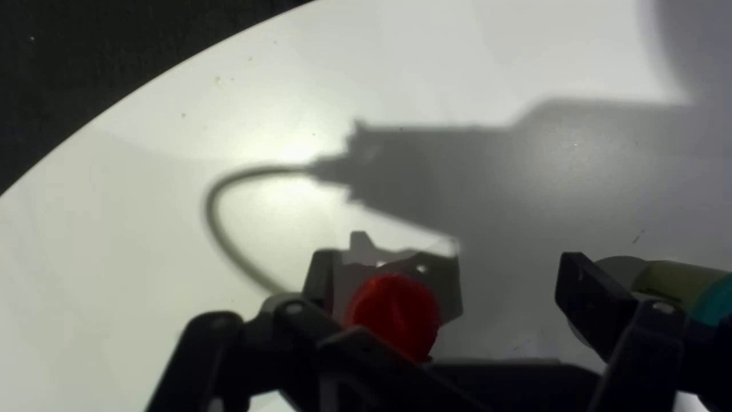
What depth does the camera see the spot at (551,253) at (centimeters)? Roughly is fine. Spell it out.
Twenty-two centimetres
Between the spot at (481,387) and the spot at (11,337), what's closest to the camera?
The spot at (481,387)
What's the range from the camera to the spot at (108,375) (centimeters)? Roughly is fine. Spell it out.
Twenty-two centimetres
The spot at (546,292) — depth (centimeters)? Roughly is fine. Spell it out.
Twenty-two centimetres
